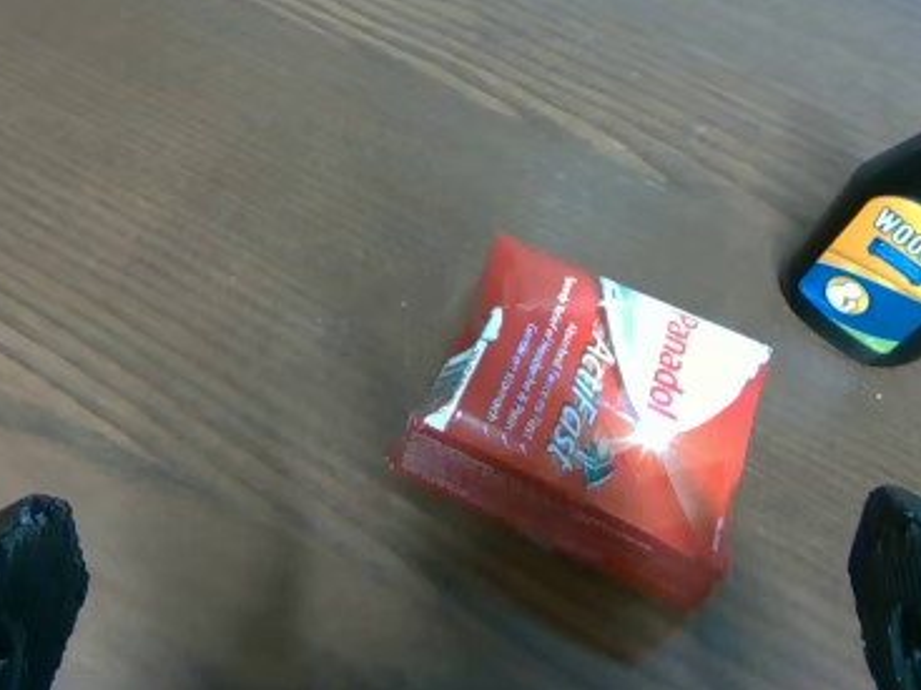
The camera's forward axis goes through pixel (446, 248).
How is the dark bottle positioned relative to the gripper's fingertips? Answer with x, y, z in inches, where the camera axes are x right, y down, z forward.
Answer:
(5.4, -1.4, 5.4)
